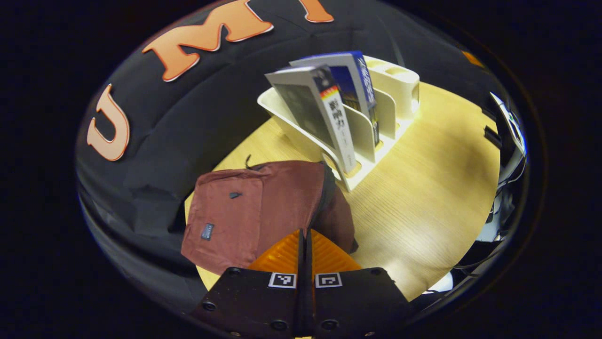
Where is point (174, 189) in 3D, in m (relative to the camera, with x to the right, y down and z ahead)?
(-0.549, 0.084, 0.486)

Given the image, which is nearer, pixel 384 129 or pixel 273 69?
pixel 384 129

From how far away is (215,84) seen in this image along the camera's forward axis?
332 millimetres

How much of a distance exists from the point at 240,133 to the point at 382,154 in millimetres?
489

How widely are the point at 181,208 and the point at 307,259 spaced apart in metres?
0.762

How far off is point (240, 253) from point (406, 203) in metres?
0.348

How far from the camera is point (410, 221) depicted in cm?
20.3

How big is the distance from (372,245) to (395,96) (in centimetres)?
38.4

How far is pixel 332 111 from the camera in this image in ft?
0.620

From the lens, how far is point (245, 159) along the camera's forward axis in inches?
19.14

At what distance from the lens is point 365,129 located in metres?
0.221

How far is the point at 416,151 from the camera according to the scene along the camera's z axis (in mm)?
258

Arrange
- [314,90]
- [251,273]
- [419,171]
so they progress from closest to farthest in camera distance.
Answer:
1. [251,273]
2. [314,90]
3. [419,171]

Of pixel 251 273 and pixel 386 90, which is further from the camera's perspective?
pixel 386 90

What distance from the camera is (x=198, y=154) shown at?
47.2 cm

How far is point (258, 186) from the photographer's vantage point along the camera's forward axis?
1.080ft

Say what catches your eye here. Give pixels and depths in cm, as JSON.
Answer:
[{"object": "maroon schoolbag", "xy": [263, 202], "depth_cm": 30.6}, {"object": "white bookshelf", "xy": [395, 89], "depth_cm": 25.7}, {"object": "blue book", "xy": [358, 80], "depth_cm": 18.2}, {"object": "grey-white book", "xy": [324, 113], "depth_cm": 19.4}, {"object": "wooden table", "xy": [423, 197], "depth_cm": 21.0}]

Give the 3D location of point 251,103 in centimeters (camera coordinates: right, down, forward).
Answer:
(-16.9, -27.7, 46.2)
